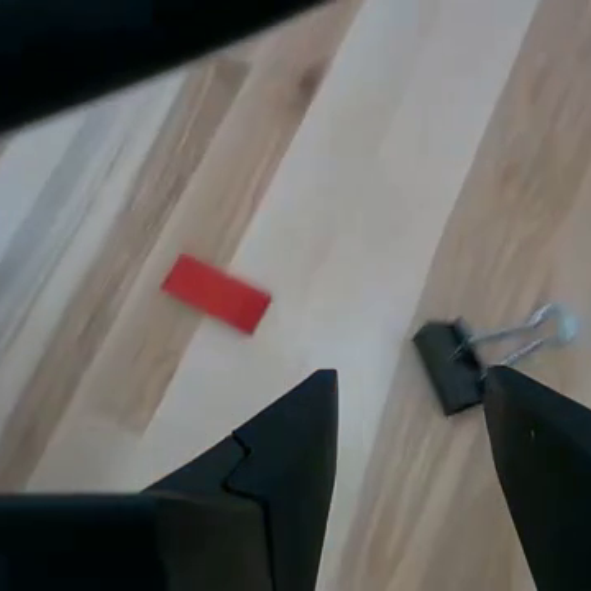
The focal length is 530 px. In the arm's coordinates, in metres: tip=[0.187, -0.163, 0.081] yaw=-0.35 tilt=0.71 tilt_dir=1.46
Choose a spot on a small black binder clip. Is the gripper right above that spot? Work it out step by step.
Small black binder clip: at (445, 339)
Where the gripper would land: (448, 437)
Offset right in the picture ≈ 0.002 m
Offset up in the picture ≈ 0.036 m
Picture right, in the arm's axes = (cos(yaw), sin(yaw)) = (cos(-0.35), sin(-0.35)) = (0.939, -0.343)
Picture up, in the arm's axes = (-sin(yaw), cos(yaw)) = (0.343, 0.939)
Move = offset right × picture right + offset up × picture up = 0.002 × (0.939, -0.343) + 0.036 × (0.343, 0.939) = (0.014, 0.033) m
Target = tip + move = (0.187, -0.163) + (0.014, 0.033) = (0.201, -0.130) m
Length of the move = √(0.014² + 0.033²) = 0.036 m
Lined up (within 0.02 m)? 0.036 ≥ 0.02, so no
